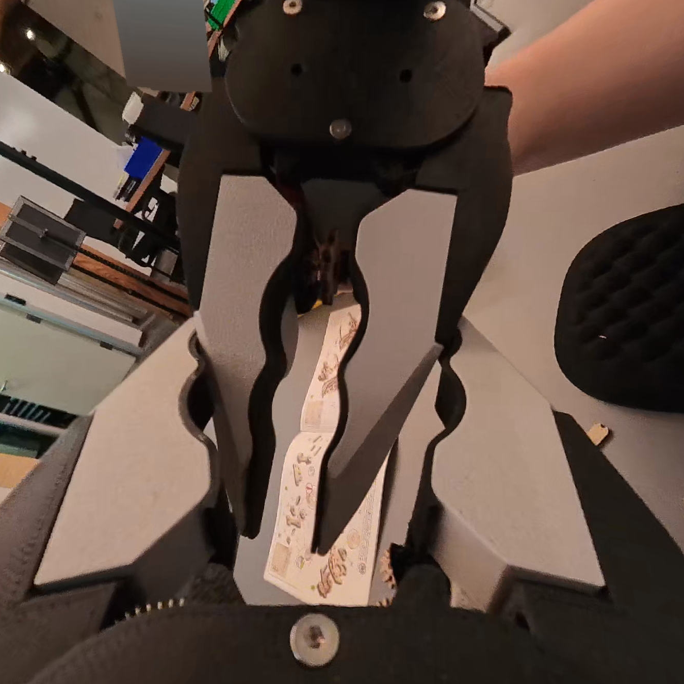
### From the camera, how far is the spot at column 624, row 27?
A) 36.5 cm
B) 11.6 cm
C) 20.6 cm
C

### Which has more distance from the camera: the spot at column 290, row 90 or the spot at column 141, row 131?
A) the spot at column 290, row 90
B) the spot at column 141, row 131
B

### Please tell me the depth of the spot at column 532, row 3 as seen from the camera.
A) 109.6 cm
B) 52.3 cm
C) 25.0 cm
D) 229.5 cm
B

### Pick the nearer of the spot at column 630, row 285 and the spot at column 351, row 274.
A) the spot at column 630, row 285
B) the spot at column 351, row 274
B

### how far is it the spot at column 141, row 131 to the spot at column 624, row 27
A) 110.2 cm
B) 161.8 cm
A

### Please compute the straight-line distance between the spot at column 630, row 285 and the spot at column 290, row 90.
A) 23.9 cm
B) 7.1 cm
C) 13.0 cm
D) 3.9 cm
A

